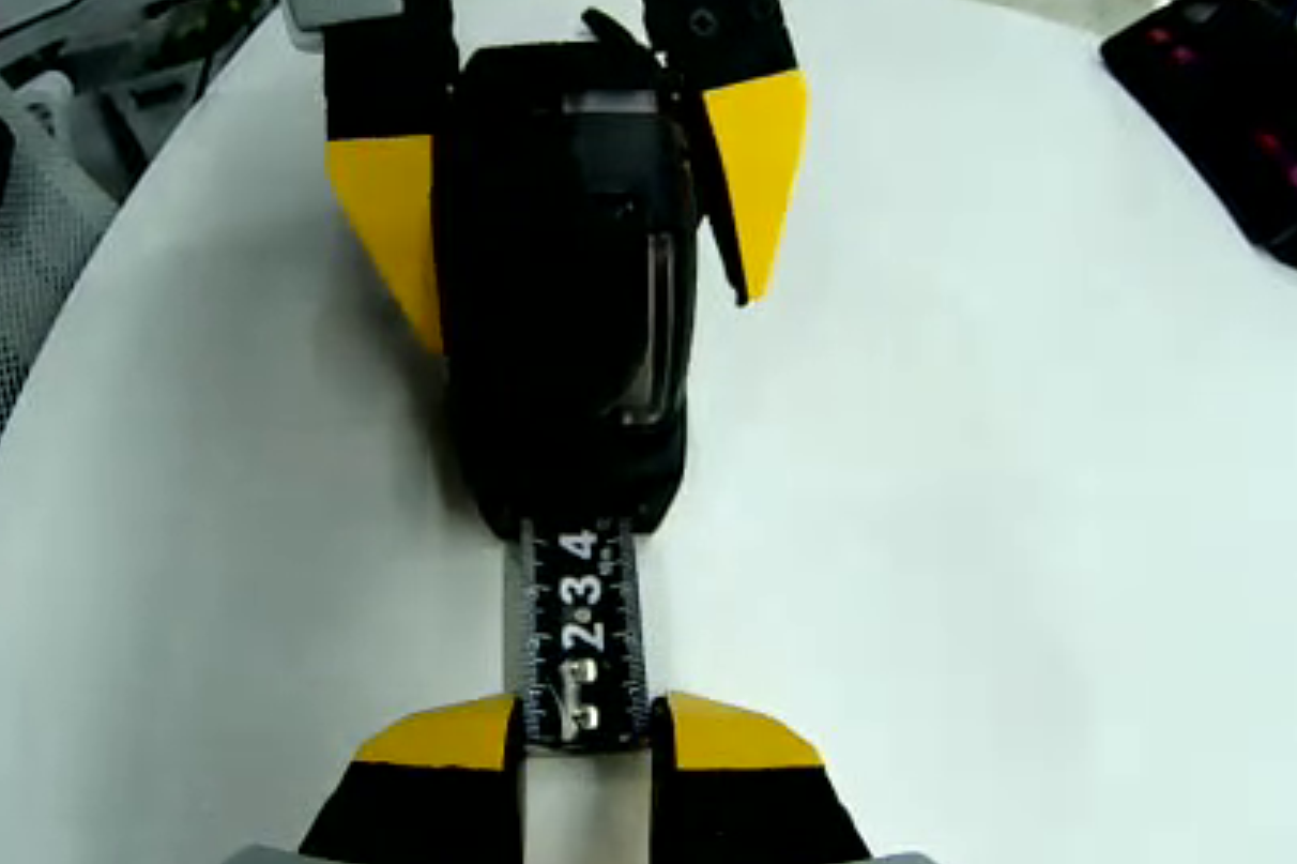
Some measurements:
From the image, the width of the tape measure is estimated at 24 mm.
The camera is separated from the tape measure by 118 mm.
